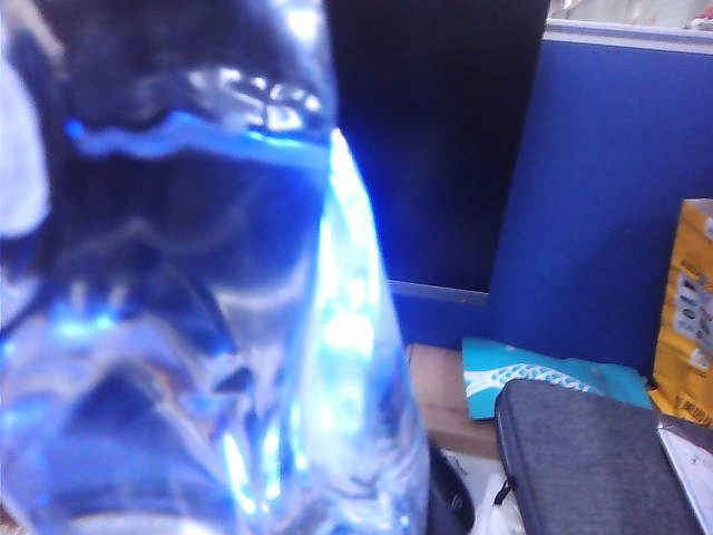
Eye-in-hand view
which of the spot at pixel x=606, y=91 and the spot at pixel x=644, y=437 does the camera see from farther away The spot at pixel x=606, y=91
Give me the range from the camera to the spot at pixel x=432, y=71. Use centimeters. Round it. 46 cm
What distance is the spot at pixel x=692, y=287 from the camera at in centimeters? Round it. 55 cm
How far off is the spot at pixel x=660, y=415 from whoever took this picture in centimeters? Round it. 50 cm
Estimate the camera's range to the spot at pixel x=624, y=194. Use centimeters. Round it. 60 cm
